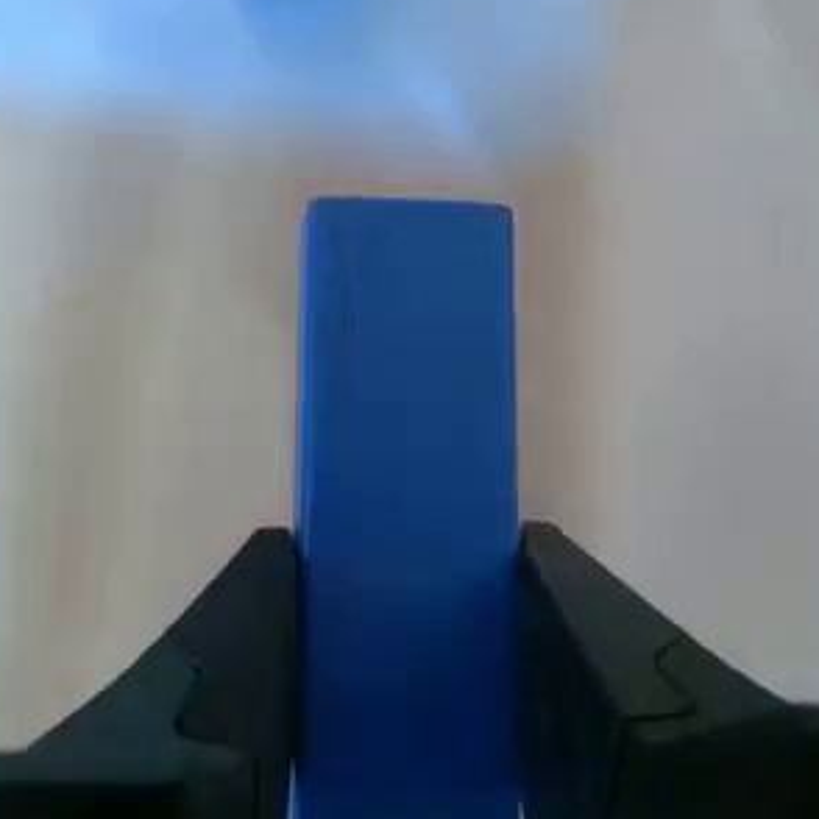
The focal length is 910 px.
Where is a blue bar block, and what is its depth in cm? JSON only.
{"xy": [405, 784], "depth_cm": 8.2}
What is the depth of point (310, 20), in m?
0.20
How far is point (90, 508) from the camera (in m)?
0.18
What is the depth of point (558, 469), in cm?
15.6
